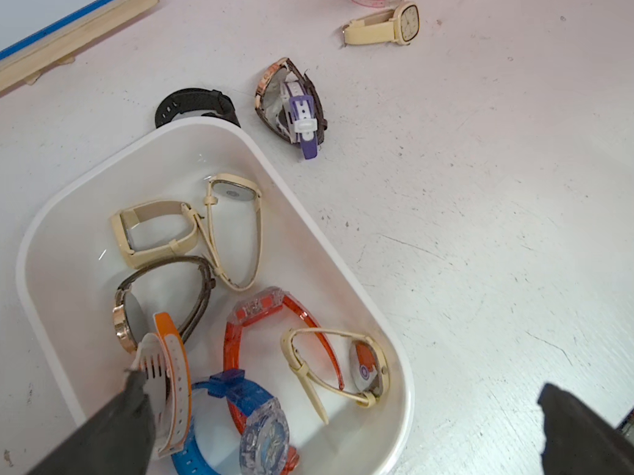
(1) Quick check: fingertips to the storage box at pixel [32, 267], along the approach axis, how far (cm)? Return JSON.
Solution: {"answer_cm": 14.1}
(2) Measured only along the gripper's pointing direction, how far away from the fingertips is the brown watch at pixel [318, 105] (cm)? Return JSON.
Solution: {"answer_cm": 27.3}
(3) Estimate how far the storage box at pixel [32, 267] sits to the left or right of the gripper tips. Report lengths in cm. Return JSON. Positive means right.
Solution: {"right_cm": -19.0}
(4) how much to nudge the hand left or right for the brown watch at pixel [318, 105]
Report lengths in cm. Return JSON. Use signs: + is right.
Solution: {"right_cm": -1.8}
